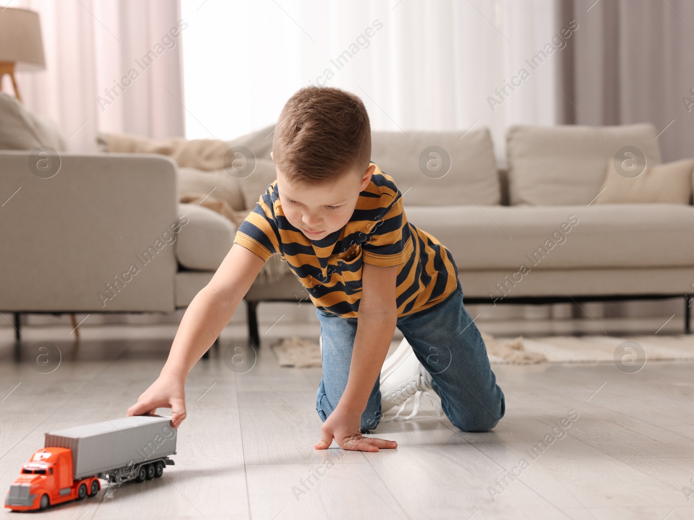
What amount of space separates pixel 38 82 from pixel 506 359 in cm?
289

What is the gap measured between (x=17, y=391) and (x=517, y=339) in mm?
1471

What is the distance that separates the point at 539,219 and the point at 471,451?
1.56m

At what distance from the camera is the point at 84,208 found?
1.94 m

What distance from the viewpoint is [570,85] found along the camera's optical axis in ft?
12.7

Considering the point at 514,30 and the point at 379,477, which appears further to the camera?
the point at 514,30

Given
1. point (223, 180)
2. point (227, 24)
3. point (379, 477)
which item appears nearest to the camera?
point (379, 477)

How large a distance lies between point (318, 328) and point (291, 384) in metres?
1.53

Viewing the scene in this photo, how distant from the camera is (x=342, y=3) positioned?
3699 mm

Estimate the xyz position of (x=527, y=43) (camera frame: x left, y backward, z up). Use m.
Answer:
(-1.05, -3.84, 1.26)

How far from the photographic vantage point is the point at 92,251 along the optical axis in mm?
1948

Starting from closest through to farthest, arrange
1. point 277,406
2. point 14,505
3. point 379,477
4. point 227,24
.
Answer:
point 14,505 < point 379,477 < point 277,406 < point 227,24

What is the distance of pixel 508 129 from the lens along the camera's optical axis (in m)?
3.30

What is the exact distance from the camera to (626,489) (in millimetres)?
779

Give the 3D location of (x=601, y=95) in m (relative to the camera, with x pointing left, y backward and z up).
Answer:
(-1.48, -3.84, 0.96)

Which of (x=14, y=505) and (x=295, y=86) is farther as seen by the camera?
(x=295, y=86)

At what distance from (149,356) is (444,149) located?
1.72 meters

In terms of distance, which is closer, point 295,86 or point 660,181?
point 660,181

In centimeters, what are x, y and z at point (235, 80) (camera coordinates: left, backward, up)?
(61, -361, 99)

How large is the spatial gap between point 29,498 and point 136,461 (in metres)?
0.12

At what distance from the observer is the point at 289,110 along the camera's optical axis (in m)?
0.86

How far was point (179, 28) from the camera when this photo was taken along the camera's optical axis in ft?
11.7

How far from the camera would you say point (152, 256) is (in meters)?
1.98
